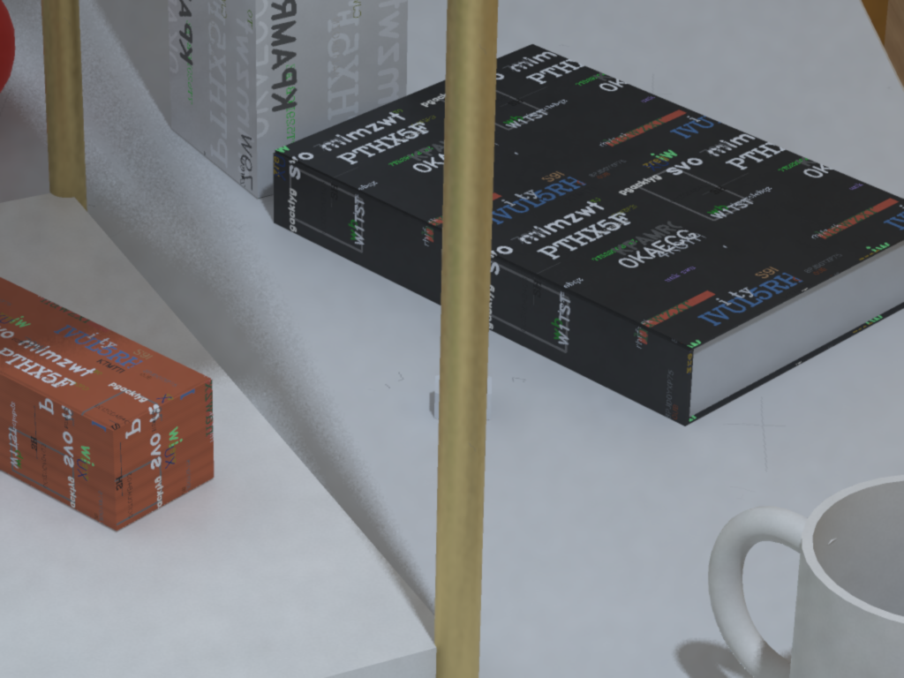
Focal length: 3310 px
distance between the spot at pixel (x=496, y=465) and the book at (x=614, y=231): 12 centimetres
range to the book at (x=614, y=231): 118 centimetres
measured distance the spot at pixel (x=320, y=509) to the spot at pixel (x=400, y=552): 3 centimetres
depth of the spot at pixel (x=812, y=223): 119 centimetres
